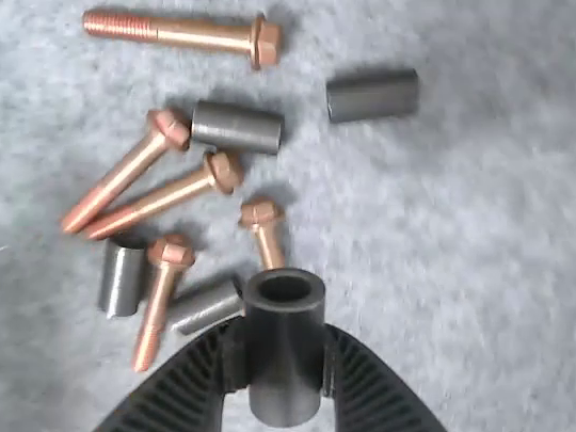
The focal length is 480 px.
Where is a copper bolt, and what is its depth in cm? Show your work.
Location: (257, 40)
Edge pixels: (100, 37), (280, 42)
Span in the image = √((280 - 100)² + (42 - 37)²) = 180 px
Physical span ≈ 7.1 cm
Distance = focal length × physical span / span in the image = 480 × 7.1 / 180 = 18.9 cm
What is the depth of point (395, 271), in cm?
22.4
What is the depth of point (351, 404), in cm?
10.0
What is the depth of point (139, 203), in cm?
20.5
